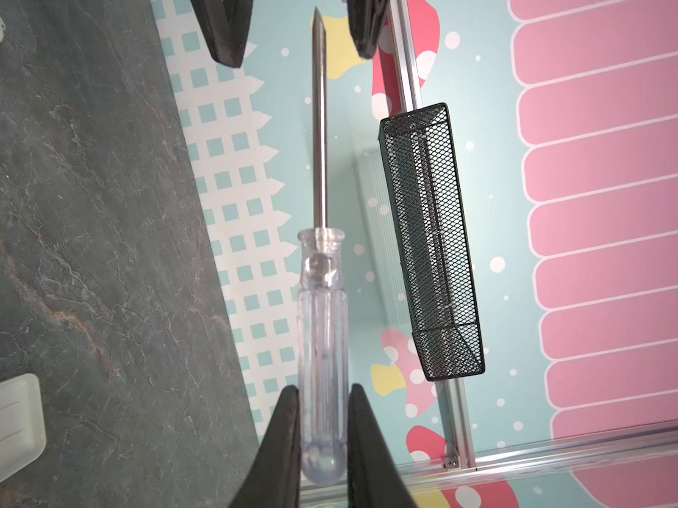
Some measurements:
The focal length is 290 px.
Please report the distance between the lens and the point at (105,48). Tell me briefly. Looks like 329 mm.
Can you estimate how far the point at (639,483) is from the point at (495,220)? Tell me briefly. About 626 mm apart.
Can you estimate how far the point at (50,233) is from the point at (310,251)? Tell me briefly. They're about 279 mm apart.
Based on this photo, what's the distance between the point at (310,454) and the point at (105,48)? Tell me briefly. The distance is about 477 mm.
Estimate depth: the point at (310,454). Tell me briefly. Somewhere near 67 mm.
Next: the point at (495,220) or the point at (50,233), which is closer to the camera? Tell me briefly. That would be the point at (50,233).
